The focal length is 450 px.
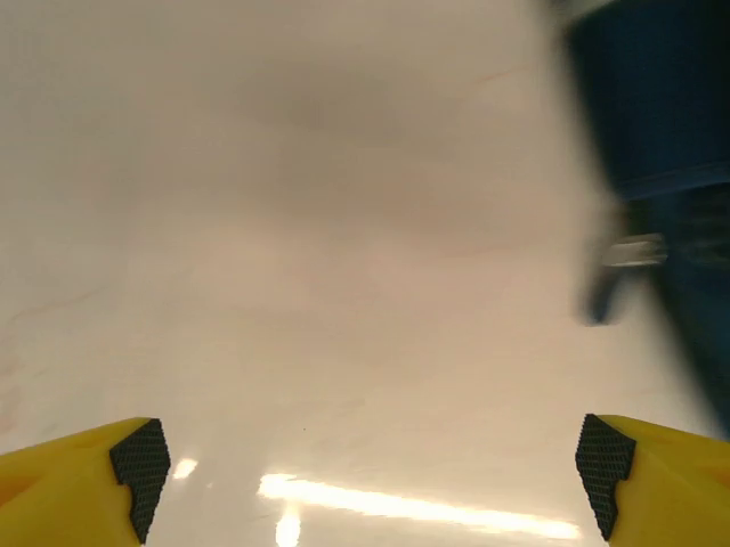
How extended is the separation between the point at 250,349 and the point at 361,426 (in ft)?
0.186

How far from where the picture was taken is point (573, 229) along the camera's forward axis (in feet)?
0.630

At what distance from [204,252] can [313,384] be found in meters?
0.071

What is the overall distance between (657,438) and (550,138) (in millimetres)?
144

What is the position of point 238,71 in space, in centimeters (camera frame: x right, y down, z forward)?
(-5.2, -8.1, 18.1)

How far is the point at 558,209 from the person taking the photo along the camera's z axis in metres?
0.191

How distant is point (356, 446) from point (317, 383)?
32 mm

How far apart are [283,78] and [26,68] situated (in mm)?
101

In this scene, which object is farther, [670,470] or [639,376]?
[639,376]

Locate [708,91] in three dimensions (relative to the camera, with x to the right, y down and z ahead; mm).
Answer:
(123, -64, 159)

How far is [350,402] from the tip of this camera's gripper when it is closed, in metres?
0.098

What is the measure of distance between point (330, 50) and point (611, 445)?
0.170 m

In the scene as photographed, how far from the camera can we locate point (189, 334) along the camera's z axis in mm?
184

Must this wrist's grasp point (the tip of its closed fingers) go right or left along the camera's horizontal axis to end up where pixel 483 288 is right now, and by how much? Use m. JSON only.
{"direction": "right", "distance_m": 0.048}

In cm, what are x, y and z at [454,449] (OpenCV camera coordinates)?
(3.8, 7.7, 19.2)

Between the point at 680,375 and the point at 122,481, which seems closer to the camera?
the point at 122,481

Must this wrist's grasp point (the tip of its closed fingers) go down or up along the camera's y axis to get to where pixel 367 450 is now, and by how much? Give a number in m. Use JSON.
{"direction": "down", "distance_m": 0.042}

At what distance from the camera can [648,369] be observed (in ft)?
0.643

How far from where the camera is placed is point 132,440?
82 millimetres

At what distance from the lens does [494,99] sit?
18.8cm

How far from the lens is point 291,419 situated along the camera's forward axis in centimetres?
18.7

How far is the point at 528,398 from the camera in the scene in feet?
0.635

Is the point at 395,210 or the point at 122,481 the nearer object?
the point at 122,481

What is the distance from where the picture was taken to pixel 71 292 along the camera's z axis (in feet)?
0.591

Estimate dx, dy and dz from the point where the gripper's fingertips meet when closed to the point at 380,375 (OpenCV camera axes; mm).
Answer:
(4, 9, 96)
